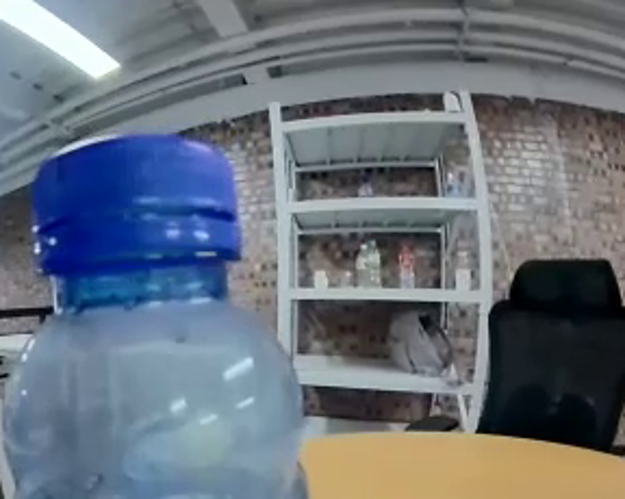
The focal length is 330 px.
### ok so point [411, 289] and point [181, 124], which one is further away from the camera in this shot
Tell me briefly.
That would be point [181, 124].

### ok so point [311, 372] and point [413, 235], which one is further away from the camera in this shot
Tell me briefly.
That would be point [413, 235].

### ok so point [14, 66] and point [131, 209], which one is further away from the camera in this shot
Tell me briefly.
That would be point [14, 66].

### Quick one: depth of point [31, 135]? Tell me briefly.
Close to 2.25 m.

### Point [31, 135] is how far from point [14, 66]? Tell me briefly.
Just about 0.70 m.

